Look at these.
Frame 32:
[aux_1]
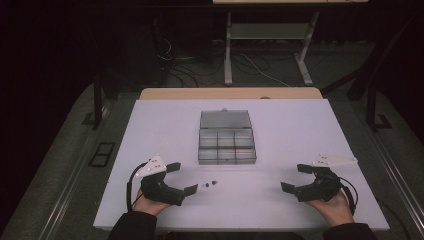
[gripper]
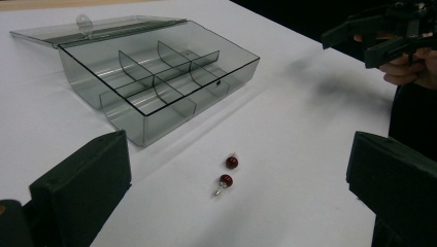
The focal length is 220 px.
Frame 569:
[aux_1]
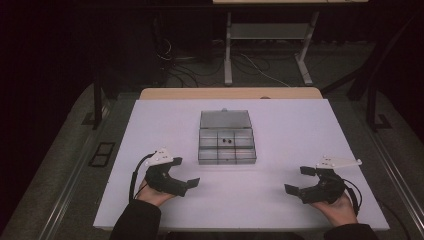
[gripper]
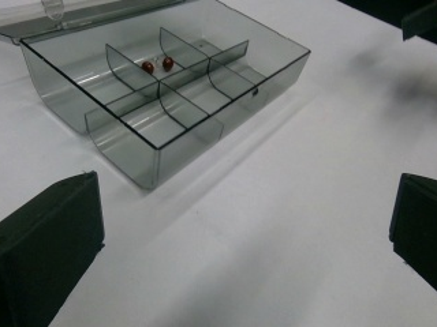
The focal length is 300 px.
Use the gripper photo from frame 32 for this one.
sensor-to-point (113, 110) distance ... 0.190 metres
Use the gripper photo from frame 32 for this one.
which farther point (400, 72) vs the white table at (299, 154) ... point (400, 72)
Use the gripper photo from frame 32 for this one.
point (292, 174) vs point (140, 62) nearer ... point (292, 174)
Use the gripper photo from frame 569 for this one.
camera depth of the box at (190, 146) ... 0.179 metres
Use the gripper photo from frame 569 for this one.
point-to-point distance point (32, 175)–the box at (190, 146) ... 0.094 metres
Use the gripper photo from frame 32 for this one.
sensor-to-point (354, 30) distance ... 0.323 metres
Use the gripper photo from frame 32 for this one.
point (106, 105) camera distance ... 0.194 metres
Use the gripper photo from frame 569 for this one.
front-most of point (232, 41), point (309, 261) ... point (309, 261)
